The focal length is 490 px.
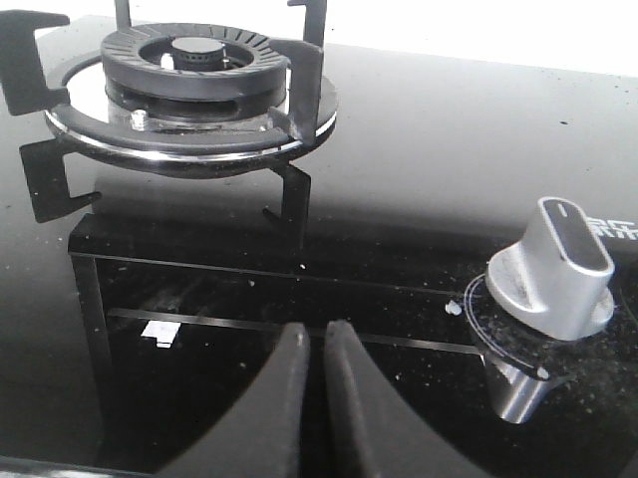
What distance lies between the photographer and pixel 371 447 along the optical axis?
67 millimetres

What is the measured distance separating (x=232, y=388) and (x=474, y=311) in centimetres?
9.3

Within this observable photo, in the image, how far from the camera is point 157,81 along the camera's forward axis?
0.268m

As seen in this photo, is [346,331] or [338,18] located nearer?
[346,331]

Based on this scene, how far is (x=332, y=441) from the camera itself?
0.310ft

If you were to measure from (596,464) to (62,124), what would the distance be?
0.907 ft

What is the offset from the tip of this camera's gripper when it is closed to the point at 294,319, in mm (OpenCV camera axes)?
(-9, 3, 62)

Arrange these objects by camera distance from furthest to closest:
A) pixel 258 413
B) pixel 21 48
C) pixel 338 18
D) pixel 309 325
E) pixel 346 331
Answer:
pixel 338 18 > pixel 21 48 > pixel 309 325 > pixel 346 331 > pixel 258 413

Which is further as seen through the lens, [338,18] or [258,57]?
[338,18]

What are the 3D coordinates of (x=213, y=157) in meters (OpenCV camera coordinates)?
(-0.056, -0.032, 0.258)

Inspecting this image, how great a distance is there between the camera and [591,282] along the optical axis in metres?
0.147

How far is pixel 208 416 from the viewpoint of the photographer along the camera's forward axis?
0.141 m

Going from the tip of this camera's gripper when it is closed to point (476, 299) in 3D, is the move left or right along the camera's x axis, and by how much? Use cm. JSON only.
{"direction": "right", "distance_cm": 6.1}

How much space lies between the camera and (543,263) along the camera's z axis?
0.529ft

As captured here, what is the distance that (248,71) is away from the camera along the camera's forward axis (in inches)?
11.06

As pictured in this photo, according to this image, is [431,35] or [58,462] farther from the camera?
[431,35]

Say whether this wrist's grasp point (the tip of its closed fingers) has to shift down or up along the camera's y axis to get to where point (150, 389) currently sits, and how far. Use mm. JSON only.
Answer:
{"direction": "down", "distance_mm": 19}

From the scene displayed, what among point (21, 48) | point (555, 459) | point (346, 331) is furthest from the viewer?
point (21, 48)

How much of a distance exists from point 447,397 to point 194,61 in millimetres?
237

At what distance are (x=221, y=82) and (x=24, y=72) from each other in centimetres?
9.8

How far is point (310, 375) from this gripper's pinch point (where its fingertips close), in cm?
4.1

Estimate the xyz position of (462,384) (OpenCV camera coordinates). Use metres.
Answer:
(0.045, 0.053, 0.158)

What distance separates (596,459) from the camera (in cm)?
13.9

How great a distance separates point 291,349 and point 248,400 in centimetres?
1.9

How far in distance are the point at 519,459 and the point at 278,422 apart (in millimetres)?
97

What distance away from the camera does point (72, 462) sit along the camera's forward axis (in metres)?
0.125

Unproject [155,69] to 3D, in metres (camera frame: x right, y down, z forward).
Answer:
(-0.089, -0.081, 0.268)
